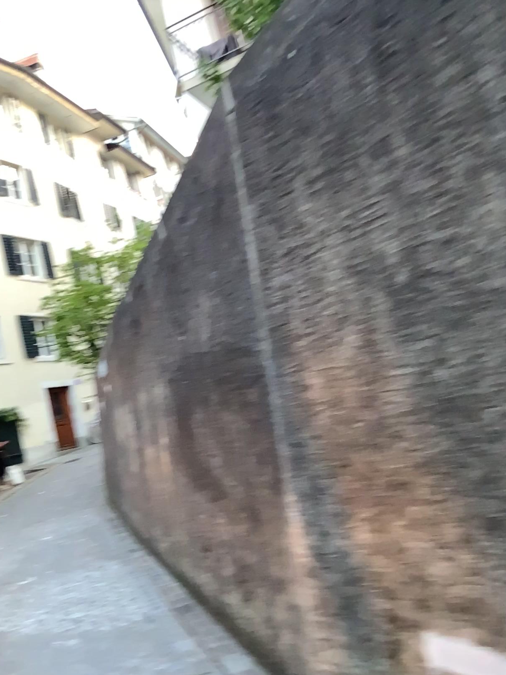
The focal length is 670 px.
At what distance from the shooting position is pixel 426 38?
1978 mm

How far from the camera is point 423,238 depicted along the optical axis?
2.03 meters

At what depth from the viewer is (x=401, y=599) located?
219 centimetres

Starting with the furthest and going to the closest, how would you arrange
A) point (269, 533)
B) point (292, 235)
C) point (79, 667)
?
point (79, 667) → point (269, 533) → point (292, 235)

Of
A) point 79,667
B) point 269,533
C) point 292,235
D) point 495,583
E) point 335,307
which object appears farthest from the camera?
point 79,667

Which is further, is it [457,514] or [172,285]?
[172,285]

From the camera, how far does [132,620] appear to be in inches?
182

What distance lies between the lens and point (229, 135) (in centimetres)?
310

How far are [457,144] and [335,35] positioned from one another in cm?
75

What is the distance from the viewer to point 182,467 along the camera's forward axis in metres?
4.67

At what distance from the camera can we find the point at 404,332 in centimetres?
213

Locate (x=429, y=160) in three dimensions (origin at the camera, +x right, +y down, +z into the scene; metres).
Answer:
(0.53, -0.53, 1.99)

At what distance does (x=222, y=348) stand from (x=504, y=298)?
6.25ft

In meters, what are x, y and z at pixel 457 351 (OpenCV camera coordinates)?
(0.59, 0.04, 1.94)

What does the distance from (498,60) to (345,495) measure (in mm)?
1503

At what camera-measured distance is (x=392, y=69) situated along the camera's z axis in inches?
83.1

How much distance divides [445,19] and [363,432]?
132 cm

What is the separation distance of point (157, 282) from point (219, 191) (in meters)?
1.82

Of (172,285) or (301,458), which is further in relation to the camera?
(172,285)

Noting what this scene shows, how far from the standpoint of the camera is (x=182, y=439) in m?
4.57

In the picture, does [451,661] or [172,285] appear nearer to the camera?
[451,661]

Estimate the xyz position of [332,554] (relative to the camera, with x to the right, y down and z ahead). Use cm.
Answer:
(30, 82, 252)

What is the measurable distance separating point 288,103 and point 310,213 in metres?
0.46
